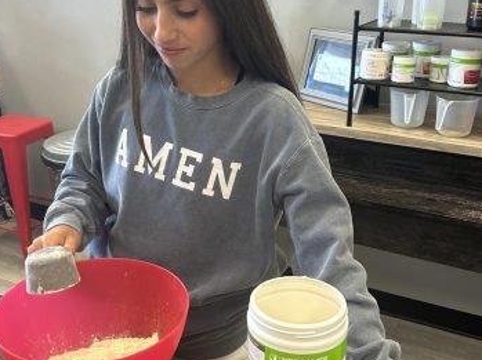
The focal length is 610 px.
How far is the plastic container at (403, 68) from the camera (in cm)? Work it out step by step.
Edge pixels: (403, 55), (403, 84)
Real size ≈ 8.5 cm
Size in the image = 84 - 55 = 29 px
Depth = focal length · real size / size in the image = 610 · 8.5 / 29 = 178.8 cm
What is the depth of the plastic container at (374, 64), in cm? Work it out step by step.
Edge pixels: (374, 48), (374, 81)
Real size ≈ 10.2 cm
Size in the image = 81 - 48 = 33 px
Depth = focal length · real size / size in the image = 610 · 10.2 / 33 = 188.5 cm
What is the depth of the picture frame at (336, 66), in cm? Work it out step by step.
Edge pixels: (344, 32), (329, 107)
Real size ≈ 26.5 cm
Size in the image = √((344 - 329)² + (107 - 32)²) = 76 px
Depth = focal length · real size / size in the image = 610 · 26.5 / 76 = 212.7 cm
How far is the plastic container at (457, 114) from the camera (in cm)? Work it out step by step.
Edge pixels: (435, 115), (476, 115)
Real size ≈ 12.1 cm
Size in the image = 476 - 435 = 41 px
Depth = focal length · real size / size in the image = 610 · 12.1 / 41 = 180.0 cm
